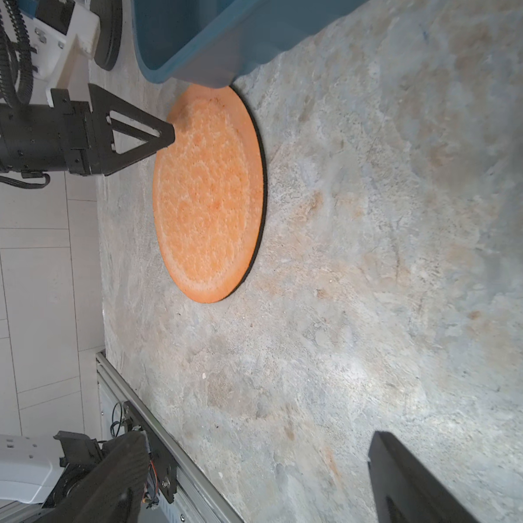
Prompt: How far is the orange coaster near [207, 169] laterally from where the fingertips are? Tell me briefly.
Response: 0.056 m left, more or less.

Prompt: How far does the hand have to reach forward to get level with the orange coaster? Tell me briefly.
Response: About 0.259 m.

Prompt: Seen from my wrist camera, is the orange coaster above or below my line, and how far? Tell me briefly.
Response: Approximately 0.043 m up.

